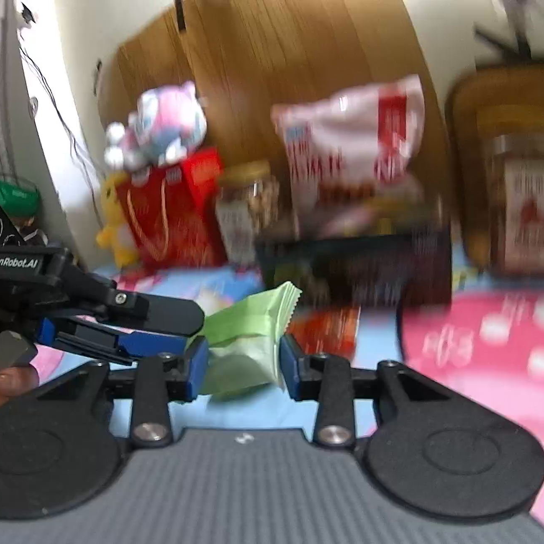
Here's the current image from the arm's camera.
(1) Horizontal position check: is the dark box at <371, 254> right or left of the plush toy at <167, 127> in the image?
Solution: Right
(2) Which way does the pink-white snack bag at <353, 142> have to go in the picture to reach the dark box at <371, 254>? Up or down?
Solution: Down
(3) Moving the bright green packet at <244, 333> horizontally to reach the pink-white snack bag at <353, 142>: right or left?
Solution: Right
